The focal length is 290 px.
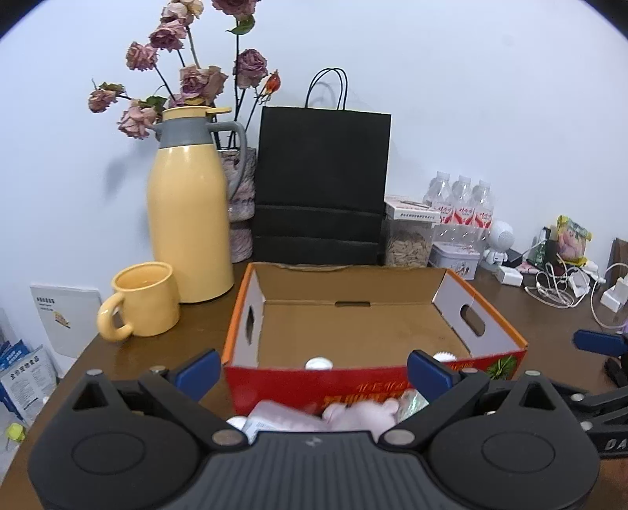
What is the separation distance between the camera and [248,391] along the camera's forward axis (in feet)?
0.824

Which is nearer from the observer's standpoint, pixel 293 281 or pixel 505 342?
pixel 505 342

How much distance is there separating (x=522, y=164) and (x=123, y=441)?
0.916 metres

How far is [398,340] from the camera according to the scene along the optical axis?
0.393 m

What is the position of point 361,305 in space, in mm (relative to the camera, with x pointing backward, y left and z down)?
(-472, -77, 37)

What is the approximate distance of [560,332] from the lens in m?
0.408

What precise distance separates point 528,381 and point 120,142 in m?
0.867

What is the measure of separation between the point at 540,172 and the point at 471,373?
0.870 metres

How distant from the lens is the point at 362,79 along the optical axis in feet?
1.853

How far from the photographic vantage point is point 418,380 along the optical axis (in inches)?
4.80

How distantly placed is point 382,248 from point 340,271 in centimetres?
18.0

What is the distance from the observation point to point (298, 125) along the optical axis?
1.644ft

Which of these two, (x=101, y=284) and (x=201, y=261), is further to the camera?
(x=101, y=284)

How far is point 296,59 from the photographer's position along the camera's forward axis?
546 mm

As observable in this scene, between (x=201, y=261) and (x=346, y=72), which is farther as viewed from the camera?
(x=346, y=72)

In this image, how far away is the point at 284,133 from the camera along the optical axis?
511 mm

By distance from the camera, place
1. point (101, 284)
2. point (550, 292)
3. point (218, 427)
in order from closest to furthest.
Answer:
point (218, 427)
point (550, 292)
point (101, 284)

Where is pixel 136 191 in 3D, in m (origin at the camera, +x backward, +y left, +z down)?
(-0.634, 0.462, -0.239)

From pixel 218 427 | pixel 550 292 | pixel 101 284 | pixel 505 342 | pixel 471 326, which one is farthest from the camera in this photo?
pixel 101 284

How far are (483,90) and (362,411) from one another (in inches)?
31.13

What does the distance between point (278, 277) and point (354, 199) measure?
22.3 centimetres

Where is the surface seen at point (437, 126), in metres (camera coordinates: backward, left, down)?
(-0.600, -0.304, -0.387)

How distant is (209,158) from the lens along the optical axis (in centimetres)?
39.9
